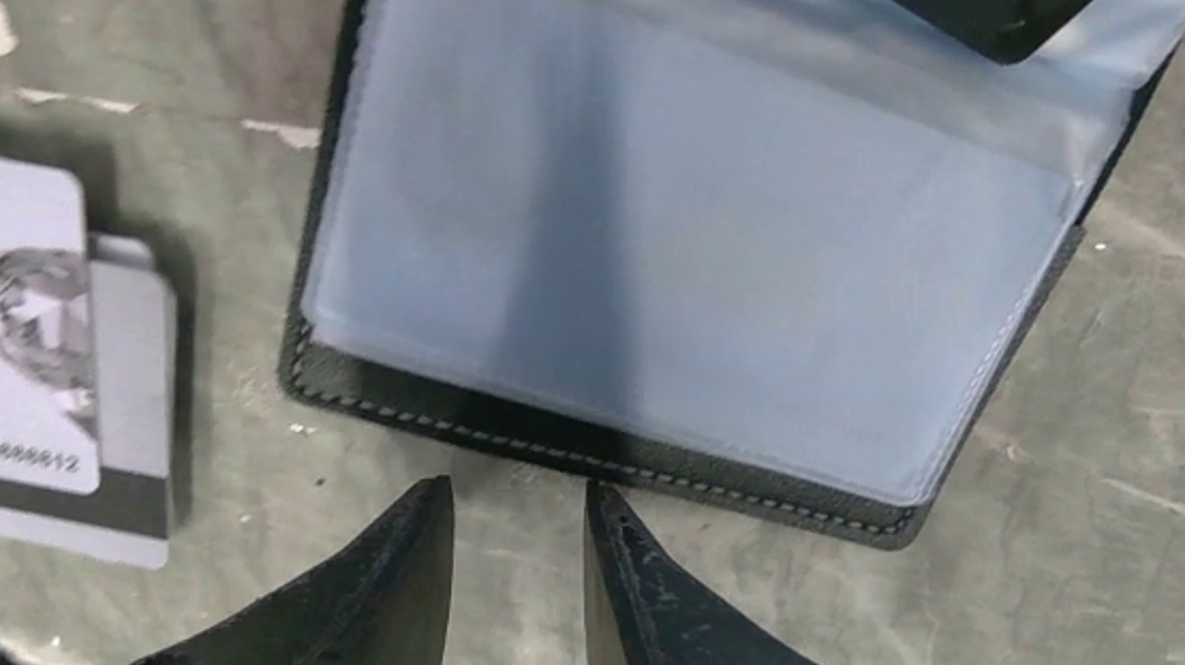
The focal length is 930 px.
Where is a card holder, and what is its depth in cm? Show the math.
Position in the image: (700, 204)
Endpoints: (340, 48), (1086, 212)
Size in the image = √((1086 - 340)² + (212 - 48)²) = 764 px
True size ≈ 10.1 cm
Depth = focal length · true size / size in the image = 930 · 10.1 / 764 = 12.3 cm
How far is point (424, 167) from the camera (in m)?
0.12
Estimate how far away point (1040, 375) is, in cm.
14.0
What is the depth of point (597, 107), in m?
0.12
